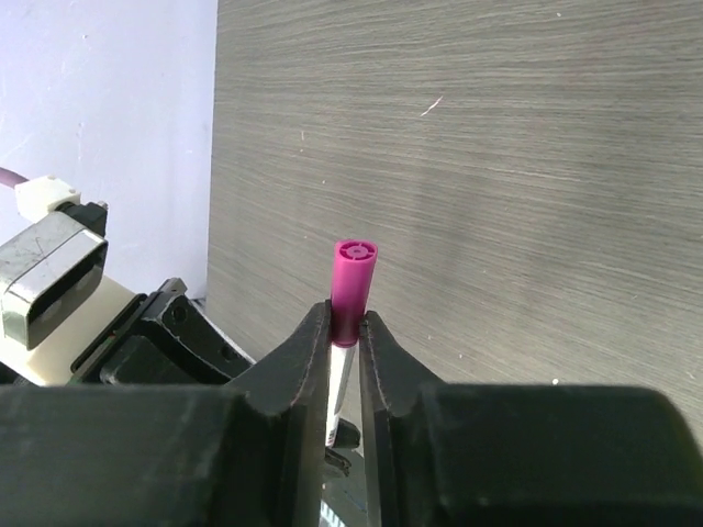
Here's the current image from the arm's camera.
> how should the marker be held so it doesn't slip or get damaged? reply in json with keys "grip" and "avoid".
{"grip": "pinch it firmly but gently around the barrel", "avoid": "squeezing too hard or pulling the cap off"}
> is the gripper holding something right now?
yes, it is
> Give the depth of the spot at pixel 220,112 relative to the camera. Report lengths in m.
0.641
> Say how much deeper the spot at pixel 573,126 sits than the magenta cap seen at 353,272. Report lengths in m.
0.154
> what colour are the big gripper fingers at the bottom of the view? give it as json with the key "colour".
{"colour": "black"}
